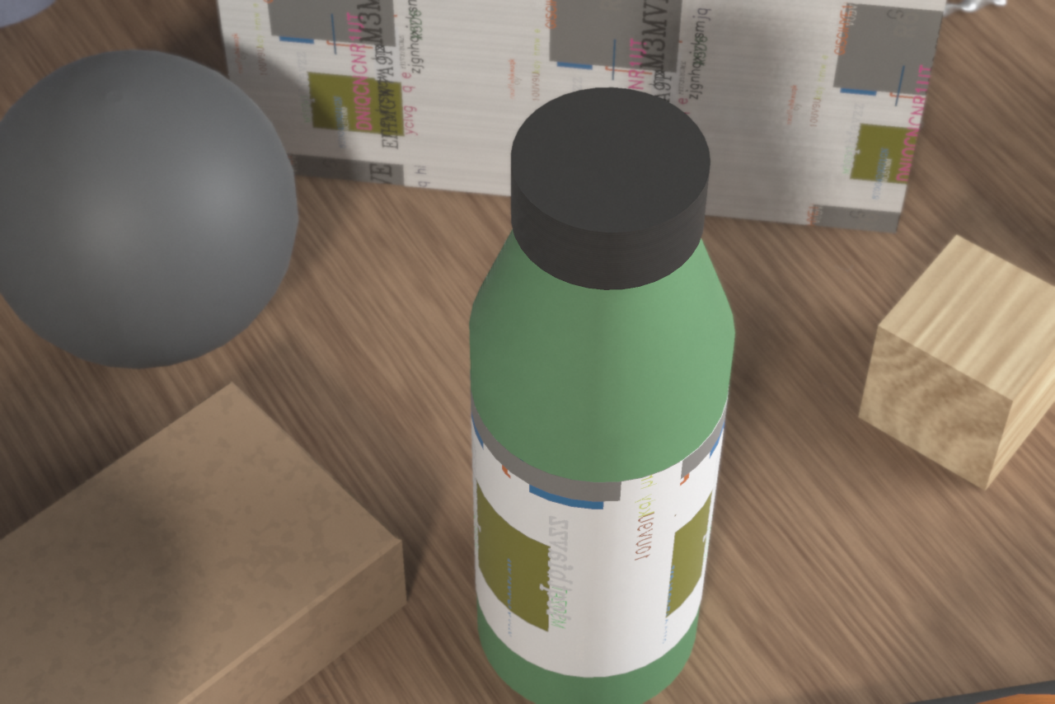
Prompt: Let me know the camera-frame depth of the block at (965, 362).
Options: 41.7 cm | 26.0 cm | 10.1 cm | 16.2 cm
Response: 41.7 cm

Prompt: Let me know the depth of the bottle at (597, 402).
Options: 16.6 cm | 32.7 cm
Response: 32.7 cm

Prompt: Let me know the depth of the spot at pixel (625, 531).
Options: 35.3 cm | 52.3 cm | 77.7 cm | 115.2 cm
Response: 35.3 cm

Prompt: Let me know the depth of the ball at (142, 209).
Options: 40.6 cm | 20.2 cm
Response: 40.6 cm

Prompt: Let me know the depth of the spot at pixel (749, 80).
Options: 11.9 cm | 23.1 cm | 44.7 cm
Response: 44.7 cm

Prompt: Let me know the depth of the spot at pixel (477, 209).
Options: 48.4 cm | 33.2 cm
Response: 48.4 cm

